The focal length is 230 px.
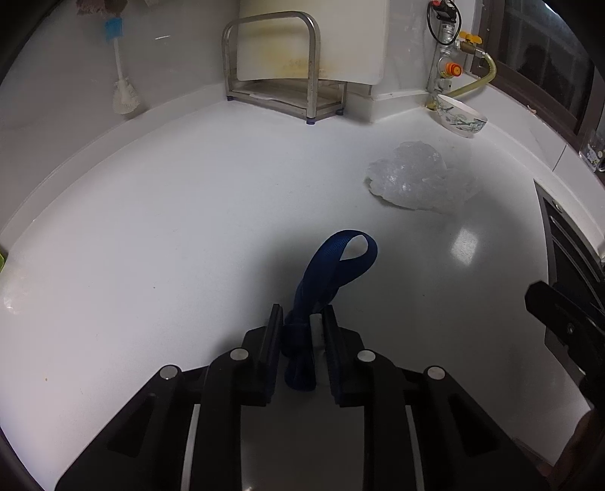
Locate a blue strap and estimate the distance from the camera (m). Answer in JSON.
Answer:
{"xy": [332, 264], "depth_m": 0.115}

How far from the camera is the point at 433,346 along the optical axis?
4.72 inches

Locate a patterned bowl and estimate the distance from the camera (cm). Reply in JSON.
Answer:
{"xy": [459, 118], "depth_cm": 30.2}

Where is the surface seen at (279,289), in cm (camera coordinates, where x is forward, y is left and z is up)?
(14.1, 1.4, -2.3)

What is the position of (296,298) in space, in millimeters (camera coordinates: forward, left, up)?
(118, 3, -23)

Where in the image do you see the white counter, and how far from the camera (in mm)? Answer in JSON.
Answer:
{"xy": [169, 226], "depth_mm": 169}

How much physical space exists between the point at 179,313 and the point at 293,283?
2.99 inches

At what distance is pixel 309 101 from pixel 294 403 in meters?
0.322

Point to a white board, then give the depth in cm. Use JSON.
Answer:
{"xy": [295, 71], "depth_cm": 24.5}

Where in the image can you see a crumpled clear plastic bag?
[412, 176]

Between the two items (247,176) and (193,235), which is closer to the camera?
(193,235)

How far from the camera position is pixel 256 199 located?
0.189m

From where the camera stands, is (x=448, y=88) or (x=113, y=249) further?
(x=448, y=88)

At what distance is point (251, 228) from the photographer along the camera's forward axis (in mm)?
170

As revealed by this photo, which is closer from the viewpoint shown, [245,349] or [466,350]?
[245,349]

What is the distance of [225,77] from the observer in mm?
325

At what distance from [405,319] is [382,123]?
1.035 feet

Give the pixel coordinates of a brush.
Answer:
(120, 87)

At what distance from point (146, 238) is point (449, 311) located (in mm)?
238

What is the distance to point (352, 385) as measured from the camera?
6.7 centimetres

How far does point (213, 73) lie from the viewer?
311mm

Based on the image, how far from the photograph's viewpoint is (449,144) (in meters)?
0.303

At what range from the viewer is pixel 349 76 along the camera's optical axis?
212 millimetres
